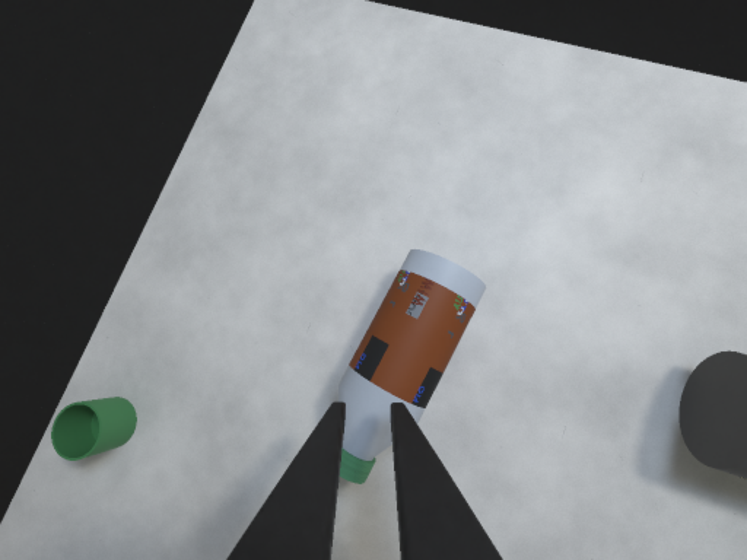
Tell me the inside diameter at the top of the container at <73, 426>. 3 cm.
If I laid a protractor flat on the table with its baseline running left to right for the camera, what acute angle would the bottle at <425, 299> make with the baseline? 61°.
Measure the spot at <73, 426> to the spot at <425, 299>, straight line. 26 cm.
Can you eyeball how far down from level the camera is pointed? 77°.
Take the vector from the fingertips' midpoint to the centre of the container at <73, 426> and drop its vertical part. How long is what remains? 20 cm.
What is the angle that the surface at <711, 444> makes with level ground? 90°.
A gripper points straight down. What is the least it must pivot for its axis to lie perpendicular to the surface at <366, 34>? 0°.
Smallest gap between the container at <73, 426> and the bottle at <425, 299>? 15 cm.
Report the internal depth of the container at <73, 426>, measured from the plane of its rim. 3 cm.
